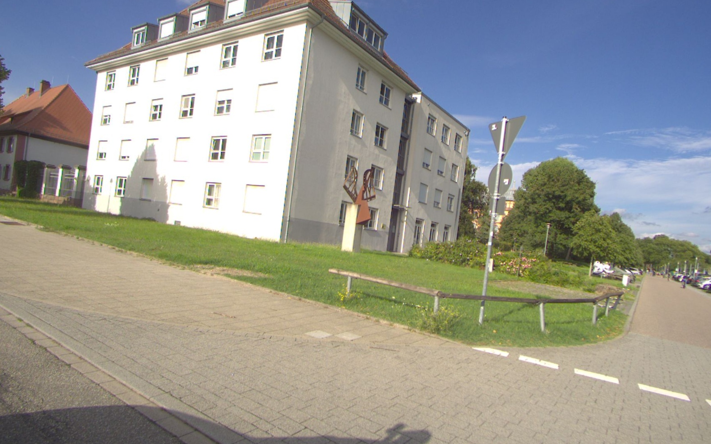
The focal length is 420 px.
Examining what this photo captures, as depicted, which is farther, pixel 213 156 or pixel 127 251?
pixel 213 156

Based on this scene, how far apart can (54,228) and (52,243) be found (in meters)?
3.79

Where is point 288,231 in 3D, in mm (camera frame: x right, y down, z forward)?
(-3474, 461, 21580)

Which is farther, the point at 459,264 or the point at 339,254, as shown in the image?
the point at 459,264

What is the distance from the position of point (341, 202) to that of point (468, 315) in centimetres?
1839

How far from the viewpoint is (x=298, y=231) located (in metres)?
22.4

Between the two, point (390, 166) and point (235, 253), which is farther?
point (390, 166)

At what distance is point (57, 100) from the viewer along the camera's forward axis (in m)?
50.4

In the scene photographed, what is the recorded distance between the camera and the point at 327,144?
23704 millimetres

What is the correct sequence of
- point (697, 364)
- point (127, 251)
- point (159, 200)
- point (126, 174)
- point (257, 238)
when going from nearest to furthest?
point (697, 364), point (127, 251), point (257, 238), point (159, 200), point (126, 174)

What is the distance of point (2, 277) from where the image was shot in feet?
24.0

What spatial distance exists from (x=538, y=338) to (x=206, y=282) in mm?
6656

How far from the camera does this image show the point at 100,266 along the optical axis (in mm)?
9355

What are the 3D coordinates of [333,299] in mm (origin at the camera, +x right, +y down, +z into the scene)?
(-425, 1460, 8033)

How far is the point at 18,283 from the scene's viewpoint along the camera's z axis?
6.99 m

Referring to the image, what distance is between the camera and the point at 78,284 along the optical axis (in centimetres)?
732

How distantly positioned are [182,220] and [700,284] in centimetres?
6630

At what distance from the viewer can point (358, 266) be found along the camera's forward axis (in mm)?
15455

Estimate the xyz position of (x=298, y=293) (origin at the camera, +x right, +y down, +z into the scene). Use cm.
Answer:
(-115, 140, 834)

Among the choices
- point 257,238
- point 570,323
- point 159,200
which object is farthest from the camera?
point 159,200

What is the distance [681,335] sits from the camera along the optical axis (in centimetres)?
1025

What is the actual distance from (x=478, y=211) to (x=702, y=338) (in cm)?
6517

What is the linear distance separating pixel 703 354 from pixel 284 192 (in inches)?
691
